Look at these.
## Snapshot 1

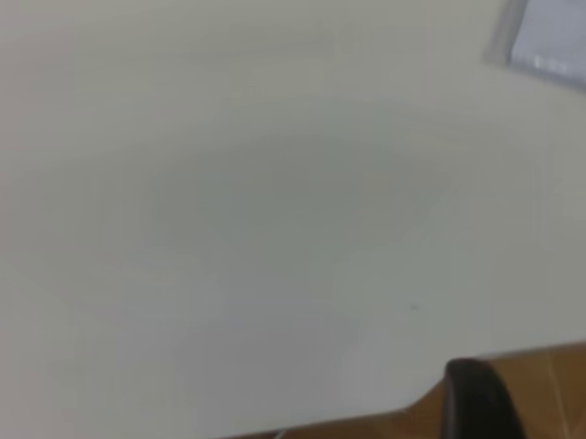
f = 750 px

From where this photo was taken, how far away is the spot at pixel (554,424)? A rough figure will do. Approximately 125 centimeters.
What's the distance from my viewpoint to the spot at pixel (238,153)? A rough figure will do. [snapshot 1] Approximately 48 centimeters.
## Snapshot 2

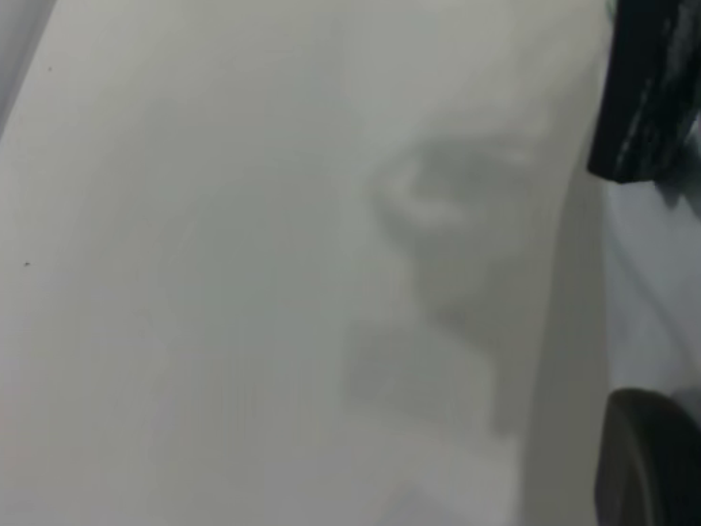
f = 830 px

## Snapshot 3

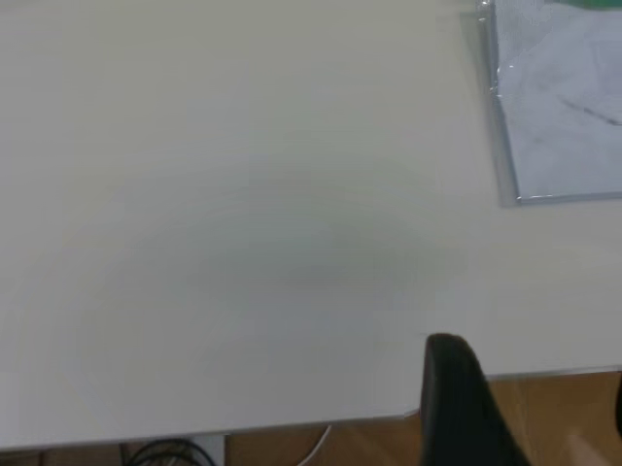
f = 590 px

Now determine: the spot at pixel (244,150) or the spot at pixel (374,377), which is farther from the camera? The spot at pixel (244,150).
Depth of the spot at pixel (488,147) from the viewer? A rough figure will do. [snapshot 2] Approximately 29 centimeters.
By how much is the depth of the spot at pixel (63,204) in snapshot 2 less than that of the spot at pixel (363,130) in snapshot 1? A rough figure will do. 17 centimeters.
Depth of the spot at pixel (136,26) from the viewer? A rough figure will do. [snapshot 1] Approximately 50 centimeters.
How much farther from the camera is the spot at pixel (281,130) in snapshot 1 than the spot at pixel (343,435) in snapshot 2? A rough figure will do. 23 centimeters.
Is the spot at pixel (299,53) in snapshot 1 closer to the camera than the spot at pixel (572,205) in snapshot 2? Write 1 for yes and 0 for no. 0
